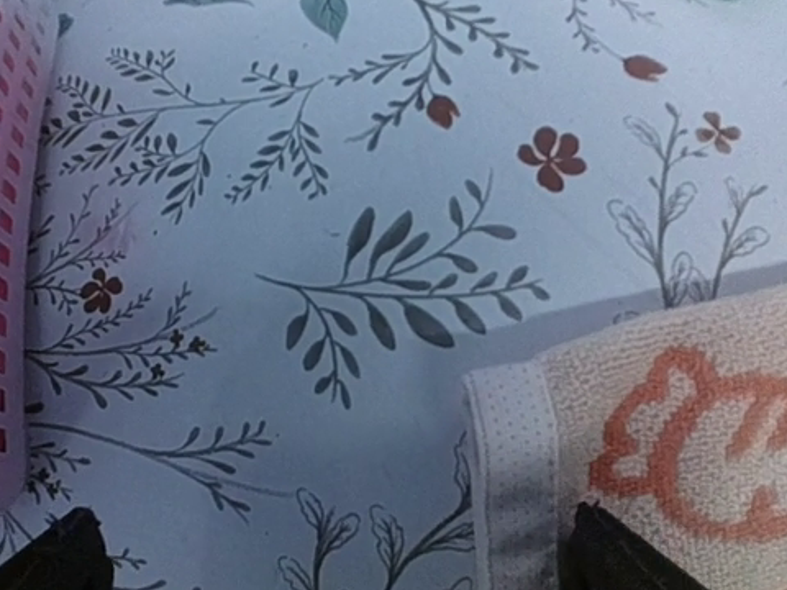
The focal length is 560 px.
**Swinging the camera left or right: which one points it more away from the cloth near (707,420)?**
left

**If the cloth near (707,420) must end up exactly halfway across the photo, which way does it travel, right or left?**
left

